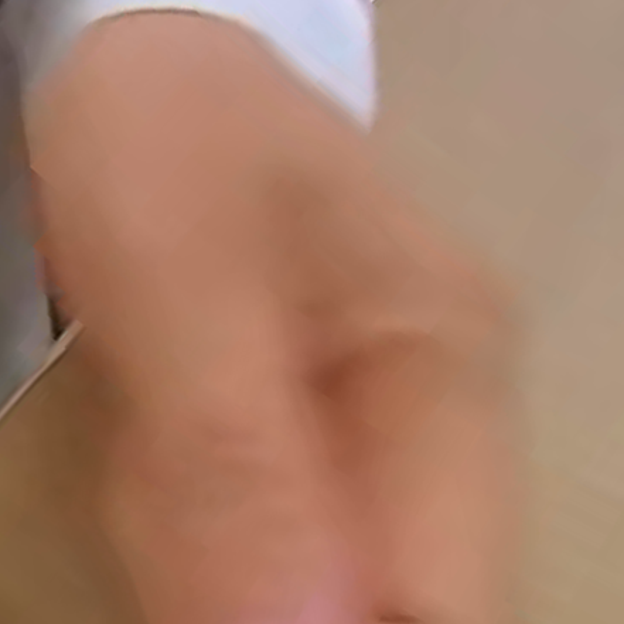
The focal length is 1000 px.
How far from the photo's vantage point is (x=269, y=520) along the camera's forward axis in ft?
0.356

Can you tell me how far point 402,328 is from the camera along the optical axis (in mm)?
119

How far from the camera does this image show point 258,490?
110mm

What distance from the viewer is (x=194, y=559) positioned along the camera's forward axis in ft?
0.359

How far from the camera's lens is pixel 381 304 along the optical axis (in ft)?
0.392

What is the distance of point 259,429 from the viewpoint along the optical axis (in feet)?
0.368

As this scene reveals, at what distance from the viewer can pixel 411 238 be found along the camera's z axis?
11.9cm

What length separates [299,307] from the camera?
4.76 inches

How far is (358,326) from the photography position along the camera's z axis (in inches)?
4.71
